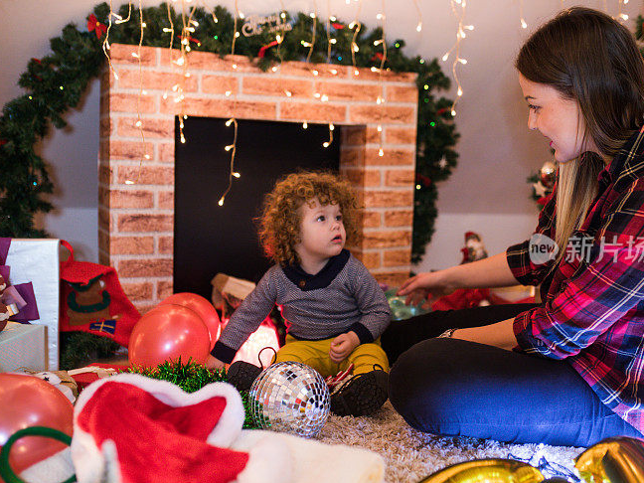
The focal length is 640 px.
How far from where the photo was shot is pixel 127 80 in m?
2.45

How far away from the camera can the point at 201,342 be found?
1936 millimetres

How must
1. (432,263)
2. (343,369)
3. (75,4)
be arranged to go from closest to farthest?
(343,369) → (75,4) → (432,263)

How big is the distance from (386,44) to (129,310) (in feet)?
5.08

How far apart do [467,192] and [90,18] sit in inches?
83.5

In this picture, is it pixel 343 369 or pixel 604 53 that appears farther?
pixel 343 369

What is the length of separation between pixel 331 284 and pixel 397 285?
1.20 m

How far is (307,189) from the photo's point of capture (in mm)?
1852

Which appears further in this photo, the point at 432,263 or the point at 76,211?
the point at 432,263

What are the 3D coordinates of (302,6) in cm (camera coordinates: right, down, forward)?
(-8, -94, 258)

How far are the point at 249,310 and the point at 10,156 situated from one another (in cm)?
122

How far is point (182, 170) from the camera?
2763 mm

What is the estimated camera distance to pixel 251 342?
6.48 feet

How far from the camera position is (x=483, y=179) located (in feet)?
11.5

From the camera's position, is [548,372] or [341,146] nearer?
[548,372]

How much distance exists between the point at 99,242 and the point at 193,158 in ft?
1.81

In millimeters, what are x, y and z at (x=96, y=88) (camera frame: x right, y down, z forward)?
(-923, -627, 2673)

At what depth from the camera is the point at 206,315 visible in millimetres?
2198

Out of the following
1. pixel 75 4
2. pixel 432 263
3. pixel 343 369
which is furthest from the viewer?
pixel 432 263

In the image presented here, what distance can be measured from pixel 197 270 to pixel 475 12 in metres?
1.65

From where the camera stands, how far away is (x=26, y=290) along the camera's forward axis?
1859 mm

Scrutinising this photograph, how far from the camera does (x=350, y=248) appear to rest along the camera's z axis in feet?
10.3

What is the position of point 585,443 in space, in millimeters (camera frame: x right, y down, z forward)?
(535, 410, 1264)
